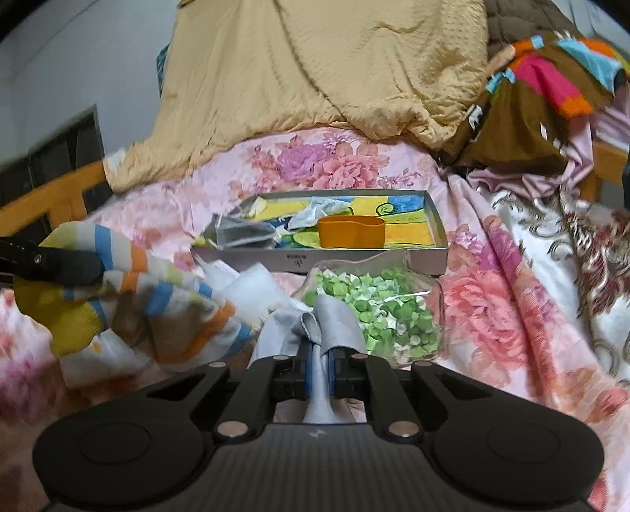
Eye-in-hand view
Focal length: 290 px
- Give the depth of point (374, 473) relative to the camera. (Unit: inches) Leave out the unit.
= 1.6
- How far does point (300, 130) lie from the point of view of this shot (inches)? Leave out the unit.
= 27.9
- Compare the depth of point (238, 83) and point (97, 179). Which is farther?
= point (238, 83)
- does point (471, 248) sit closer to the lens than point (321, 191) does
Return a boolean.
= true
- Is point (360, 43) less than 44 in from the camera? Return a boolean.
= true
